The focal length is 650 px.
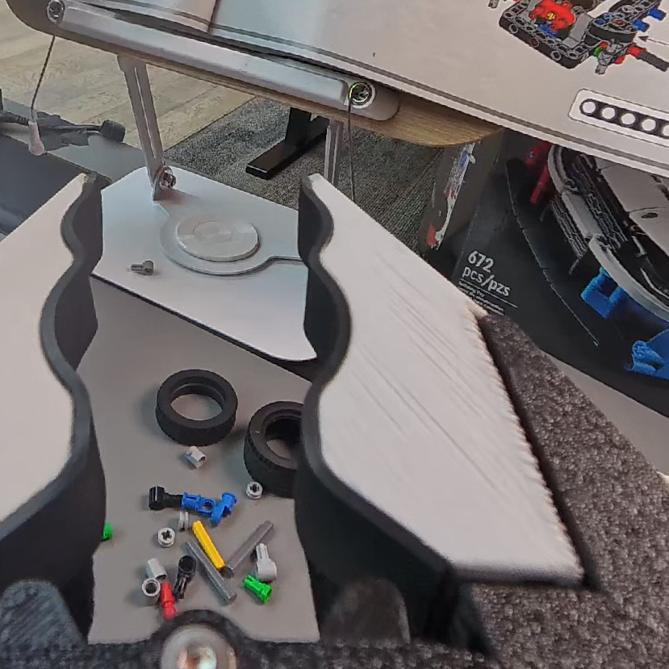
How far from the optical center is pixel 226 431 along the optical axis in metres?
0.341

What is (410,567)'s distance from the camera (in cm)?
7.1

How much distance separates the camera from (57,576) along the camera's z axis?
0.074 m

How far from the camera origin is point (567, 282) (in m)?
0.428
